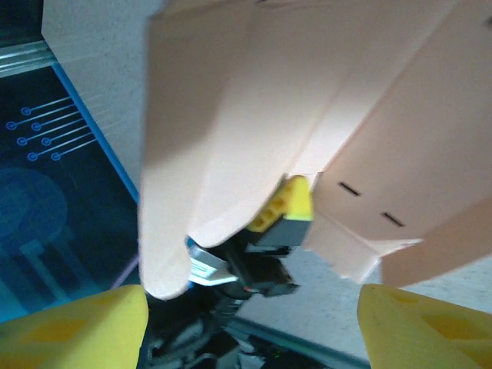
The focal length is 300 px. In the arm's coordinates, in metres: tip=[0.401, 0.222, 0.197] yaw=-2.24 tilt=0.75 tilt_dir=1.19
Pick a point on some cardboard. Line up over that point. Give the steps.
Cardboard: at (269, 90)
Spot straight below the gripper: (433, 113)
Offset right in the picture ≈ -0.050 m
Offset up in the picture ≈ 0.034 m
Picture right, in the arm's axes = (cos(yaw), sin(yaw)) = (cos(-2.24), sin(-2.24)) = (-0.620, -0.784)
Picture up, in the arm's axes = (-sin(yaw), cos(yaw)) = (0.784, -0.620)
Move = offset right × picture right + offset up × picture up = -0.050 × (-0.620, -0.784) + 0.034 × (0.784, -0.620) = (0.058, 0.018) m
Goal = tip + move = (0.401, 0.222) + (0.058, 0.018) = (0.459, 0.240) m
Length of the move = √(0.058² + 0.018²) = 0.061 m
Already lined up (within 0.02 m)? 0.061 ≥ 0.02, so no
